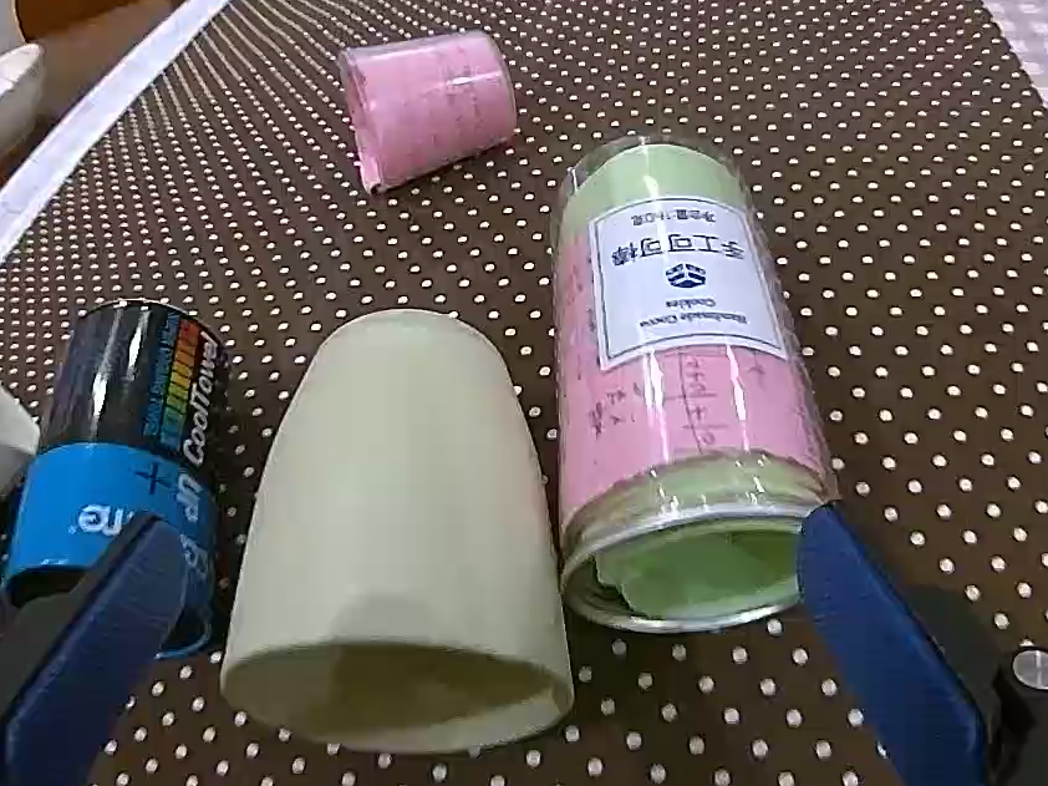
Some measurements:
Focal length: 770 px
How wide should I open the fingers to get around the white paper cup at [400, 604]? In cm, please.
6.9 cm
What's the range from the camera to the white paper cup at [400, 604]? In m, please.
0.136 m
